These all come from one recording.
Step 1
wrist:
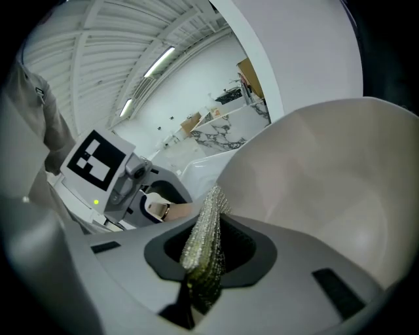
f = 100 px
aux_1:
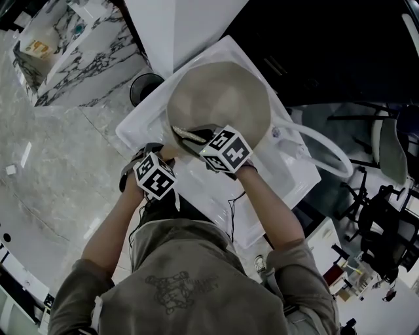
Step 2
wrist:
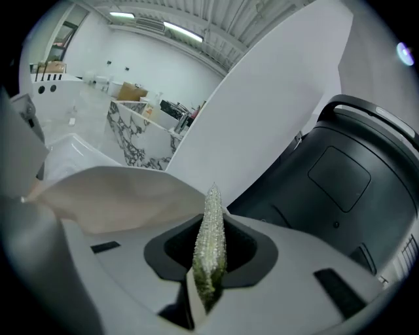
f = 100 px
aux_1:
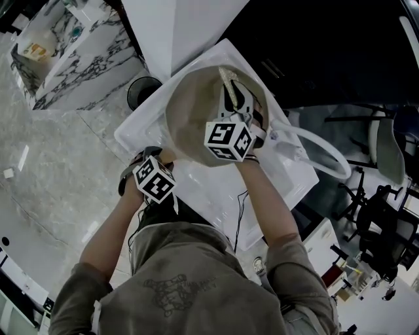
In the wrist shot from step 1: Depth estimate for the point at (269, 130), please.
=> 0.13m
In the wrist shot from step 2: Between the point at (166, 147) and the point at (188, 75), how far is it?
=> 3.70m
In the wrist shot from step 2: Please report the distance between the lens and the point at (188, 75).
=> 2.62m
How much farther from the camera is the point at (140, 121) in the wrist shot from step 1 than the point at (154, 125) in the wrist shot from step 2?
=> 3.98m
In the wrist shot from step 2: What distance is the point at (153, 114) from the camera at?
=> 0.60m
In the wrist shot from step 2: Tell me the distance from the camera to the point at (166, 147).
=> 0.51m
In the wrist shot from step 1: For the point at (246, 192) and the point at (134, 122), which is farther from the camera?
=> the point at (134, 122)
